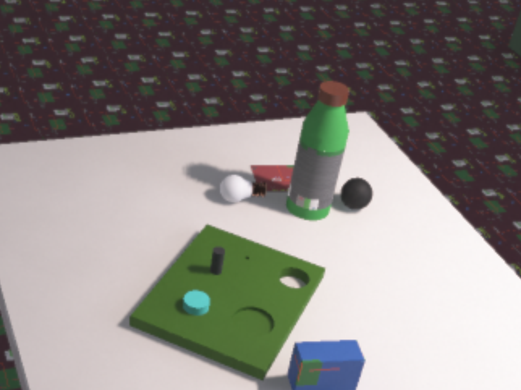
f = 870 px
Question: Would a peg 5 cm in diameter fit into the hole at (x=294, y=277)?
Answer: no

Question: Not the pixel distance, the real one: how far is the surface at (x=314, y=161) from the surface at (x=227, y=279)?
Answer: 17 cm

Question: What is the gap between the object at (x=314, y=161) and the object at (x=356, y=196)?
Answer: 1 cm

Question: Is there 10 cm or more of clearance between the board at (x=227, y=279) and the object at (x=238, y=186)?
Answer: no

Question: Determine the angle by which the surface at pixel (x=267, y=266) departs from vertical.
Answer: 90°

